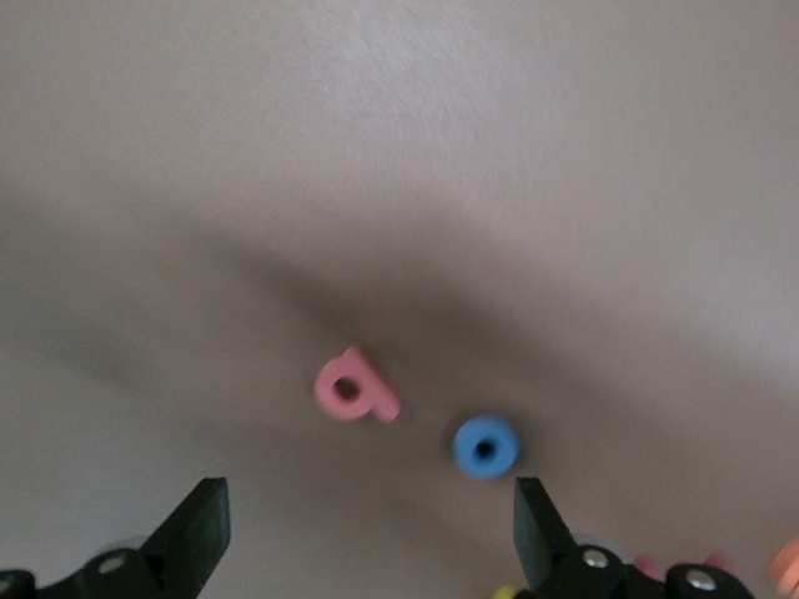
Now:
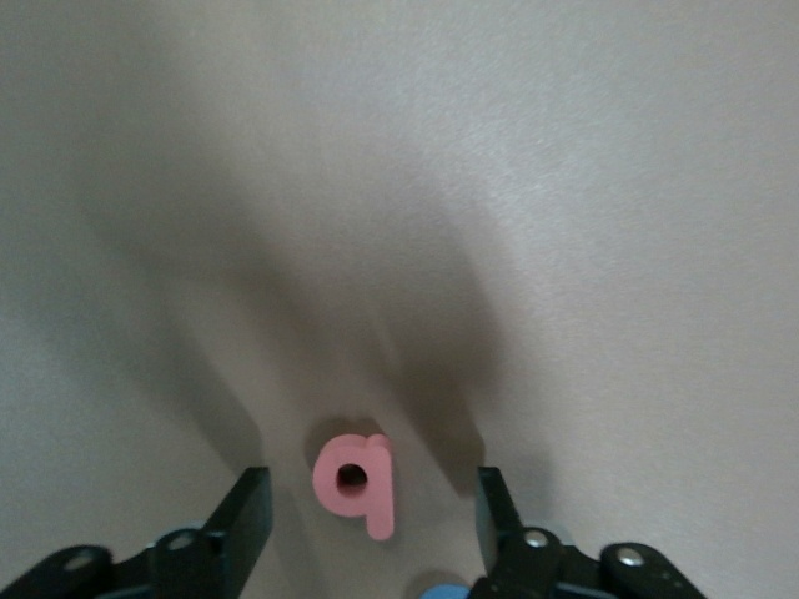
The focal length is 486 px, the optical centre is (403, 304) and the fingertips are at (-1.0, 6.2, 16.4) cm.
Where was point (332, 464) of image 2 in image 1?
[325, 386]
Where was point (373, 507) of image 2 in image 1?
[376, 399]
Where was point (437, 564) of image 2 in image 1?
[452, 412]
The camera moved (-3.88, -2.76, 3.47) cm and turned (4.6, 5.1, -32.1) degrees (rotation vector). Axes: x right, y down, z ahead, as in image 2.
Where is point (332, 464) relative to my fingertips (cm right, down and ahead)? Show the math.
In image 1: (325, 386)
Lens distortion: small
Corrected for the turn = (325, 386) rotated by (-4.6, -5.1, 32.1) degrees = (237, 359)
Shift in y = 359 - 464 = -105 px
Pixels from centre = 359 - 304 = 55 px
Depth = (focal length * move down - pixels from centre * move ahead) / shift = (486 * (-2.76) - 55 * 3.47) / (-105) = (-1341.36 - 190.85) / (-105) = -1532.21 / (-105) = 14.6 cm
Right of the camera = (x - centre x) * depth / focal length = (332 - 403) * 14.6 / 486 = -2.1 cm
Down from the camera = (y - centre y) * depth / focal length = (464 - 304) * 14.6 / 486 = 4.8 cm
From the fingertips = (right, down, depth) - fingertips = (-2.1, 4.8, 14.6) - (-1.0, 6.2, 16.4) = (-1.1, -1.4, -1.8) cm
Between the fingers? maybe
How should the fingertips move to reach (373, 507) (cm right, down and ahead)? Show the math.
In image 1: (376, 399)
Lens distortion: small
Corrected for the turn = (376, 399) rotated by (-4.6, -5.1, 32.1) degrees = (275, 398)
Shift in y = 398 - 507 = -109 px
Pixels from centre = 398 - 304 = 94 px
Depth = (focal length * move down - pixels from centre * move ahead) / shift = (486 * (-2.76) - 94 * 3.47) / (-109) = (-1341.36 - 326.18) / (-109) = -1667.54 / (-109) = 15.3 cm
Right of the camera = (x - centre x) * depth / focal length = (373 - 403) * 15.3 / 486 = -0.9 cm
Down from the camera = (y - centre y) * depth / focal length = (507 - 304) * 15.3 / 486 = 6.4 cm
From the fingertips = (right, down, depth) - fingertips = (-0.9, 6.4, 15.3) - (-1.0, 6.2, 16.4) = (0.1, 0.2, -1.1) cm
Between the fingers? yes
